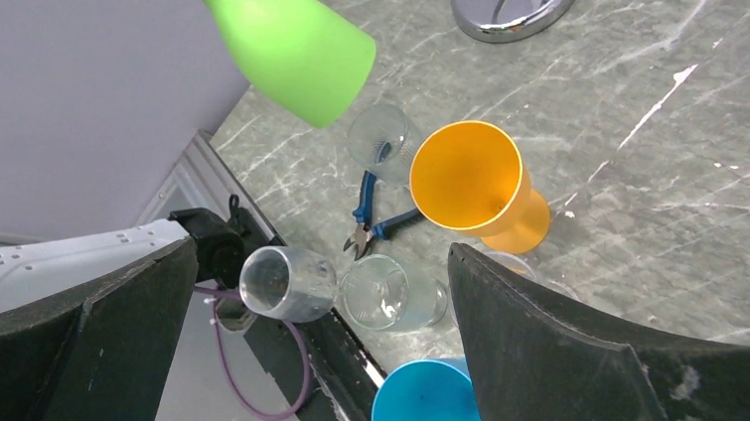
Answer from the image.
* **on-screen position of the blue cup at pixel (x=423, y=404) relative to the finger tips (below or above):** Below.
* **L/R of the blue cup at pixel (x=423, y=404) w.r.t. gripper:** Right.
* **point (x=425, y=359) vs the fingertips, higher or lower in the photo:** Lower.
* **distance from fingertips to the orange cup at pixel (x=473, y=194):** 27 centimeters.
